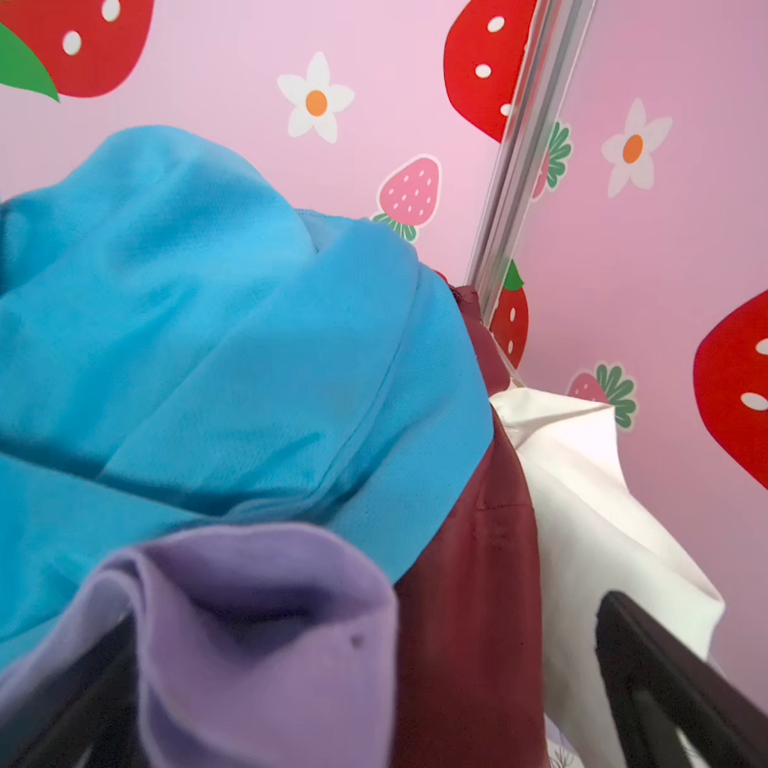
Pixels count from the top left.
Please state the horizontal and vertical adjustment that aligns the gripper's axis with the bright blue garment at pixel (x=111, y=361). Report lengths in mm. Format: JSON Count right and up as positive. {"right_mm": -77, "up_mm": 36}
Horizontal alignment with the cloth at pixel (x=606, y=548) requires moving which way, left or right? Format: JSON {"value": "right"}
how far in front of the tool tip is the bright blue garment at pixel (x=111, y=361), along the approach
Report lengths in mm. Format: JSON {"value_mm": 50}
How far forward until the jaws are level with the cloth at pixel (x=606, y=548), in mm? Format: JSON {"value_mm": 42}
